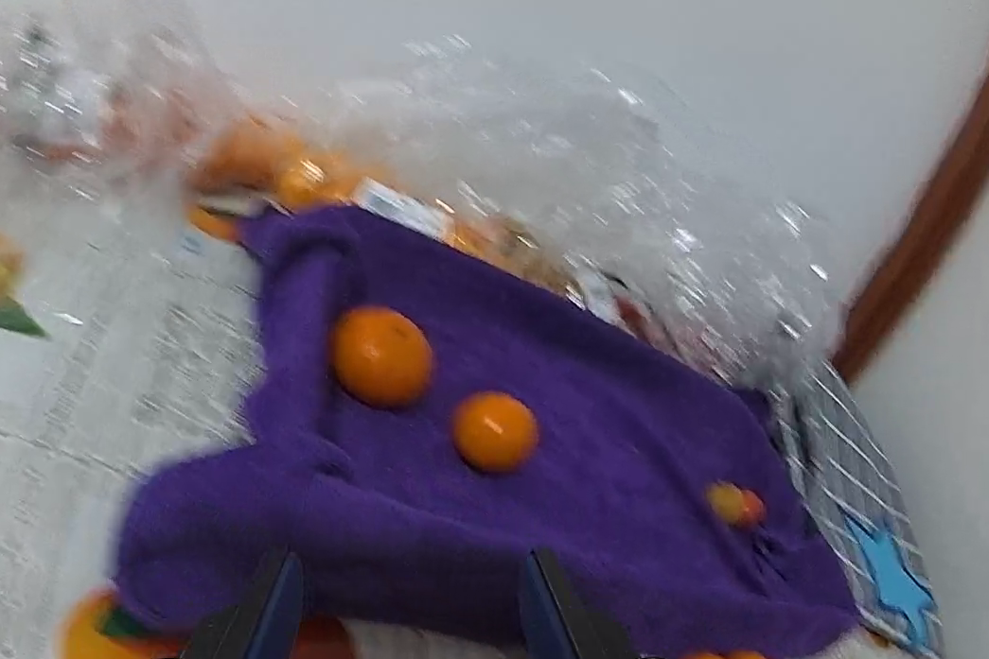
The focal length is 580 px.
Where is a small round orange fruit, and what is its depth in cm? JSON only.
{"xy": [380, 353], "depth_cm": 22.3}
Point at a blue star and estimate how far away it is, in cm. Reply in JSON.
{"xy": [874, 553], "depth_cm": 37.1}
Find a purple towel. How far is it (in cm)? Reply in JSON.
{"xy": [397, 528], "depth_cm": 15.3}
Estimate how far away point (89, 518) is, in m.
0.146
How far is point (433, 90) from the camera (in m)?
0.367
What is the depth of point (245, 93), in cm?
36.9
